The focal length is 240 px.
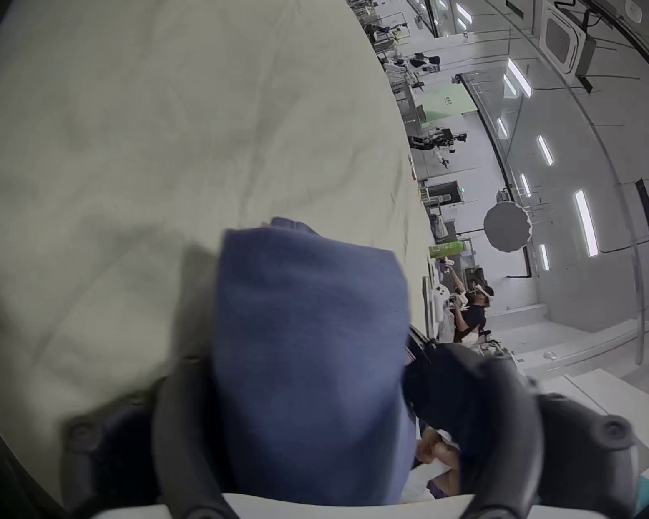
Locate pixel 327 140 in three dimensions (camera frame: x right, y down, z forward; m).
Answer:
(0.001, -0.104, 0.189)

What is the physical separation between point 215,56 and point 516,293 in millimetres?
10158

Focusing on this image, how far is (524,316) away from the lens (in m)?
6.63

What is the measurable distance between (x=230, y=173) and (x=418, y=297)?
477 millimetres

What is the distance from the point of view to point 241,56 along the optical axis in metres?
0.10

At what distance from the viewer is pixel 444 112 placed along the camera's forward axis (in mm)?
4181

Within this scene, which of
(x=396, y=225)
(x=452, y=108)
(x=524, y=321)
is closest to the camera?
(x=396, y=225)

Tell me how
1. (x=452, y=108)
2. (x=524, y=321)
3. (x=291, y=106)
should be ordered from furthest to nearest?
(x=524, y=321) > (x=452, y=108) > (x=291, y=106)

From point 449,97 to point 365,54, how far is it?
5676 mm

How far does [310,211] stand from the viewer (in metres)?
0.15

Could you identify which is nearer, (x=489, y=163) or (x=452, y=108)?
(x=452, y=108)

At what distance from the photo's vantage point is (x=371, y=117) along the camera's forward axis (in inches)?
14.23

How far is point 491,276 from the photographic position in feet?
24.76

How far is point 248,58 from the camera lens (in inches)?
4.16

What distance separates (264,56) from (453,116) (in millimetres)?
6002

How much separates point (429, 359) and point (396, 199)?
30.9 centimetres

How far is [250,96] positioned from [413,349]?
0.790ft

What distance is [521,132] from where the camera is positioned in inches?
237.06

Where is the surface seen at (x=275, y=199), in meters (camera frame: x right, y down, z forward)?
(-0.028, -0.032, 0.126)

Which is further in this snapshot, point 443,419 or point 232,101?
point 443,419

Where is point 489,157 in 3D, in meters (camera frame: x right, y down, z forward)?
(6.381, -3.951, 7.120)

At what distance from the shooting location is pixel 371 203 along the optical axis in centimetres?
27.3

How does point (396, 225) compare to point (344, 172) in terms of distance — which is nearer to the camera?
point (344, 172)
